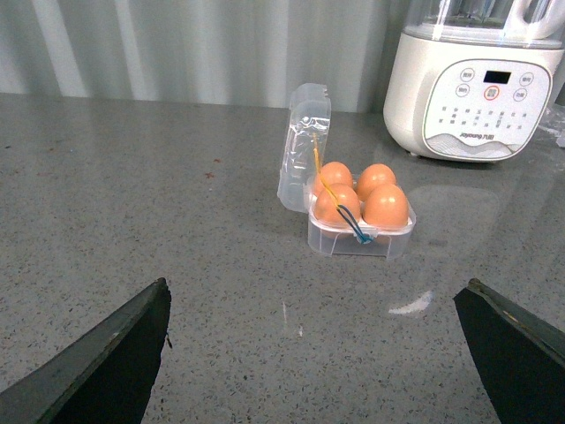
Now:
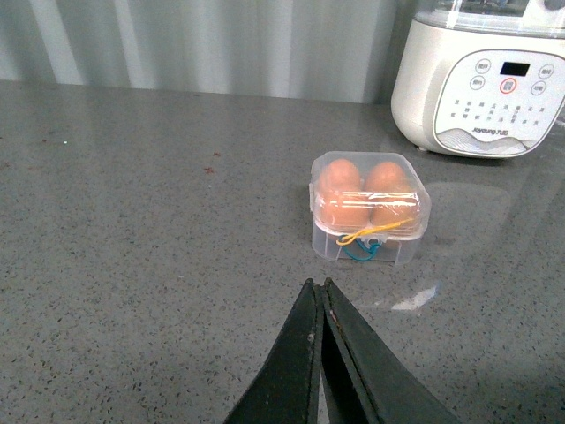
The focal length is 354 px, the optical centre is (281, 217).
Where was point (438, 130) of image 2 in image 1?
[427, 135]
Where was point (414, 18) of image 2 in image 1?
[403, 32]
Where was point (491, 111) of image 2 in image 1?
[476, 117]
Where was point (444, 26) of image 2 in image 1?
[430, 38]
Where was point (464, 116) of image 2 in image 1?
[452, 121]
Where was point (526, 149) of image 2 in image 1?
[511, 153]
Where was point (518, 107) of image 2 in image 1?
[502, 113]
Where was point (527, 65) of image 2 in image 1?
[508, 74]
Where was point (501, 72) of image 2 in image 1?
[485, 80]
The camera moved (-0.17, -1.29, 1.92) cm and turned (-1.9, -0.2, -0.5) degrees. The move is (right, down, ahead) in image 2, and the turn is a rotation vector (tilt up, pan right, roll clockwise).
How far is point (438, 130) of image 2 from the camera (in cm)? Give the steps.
In image 1: (427, 135)
Lens distortion: small
Without the rotation = (427, 135) rotated by (1.9, 0.2, 0.5) degrees = (430, 124)
Parallax in x = 430 - 438 = -8 px, too small to triangulate
Depth by eye ~ 46.6 cm
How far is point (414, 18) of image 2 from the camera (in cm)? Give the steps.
In image 1: (403, 32)
Lens distortion: small
Without the rotation = (403, 32) rotated by (1.9, 0.2, 0.5) degrees = (408, 18)
Parallax in x = 408 - 414 = -6 px, too small to triangulate
Depth by eye ~ 50.9 cm
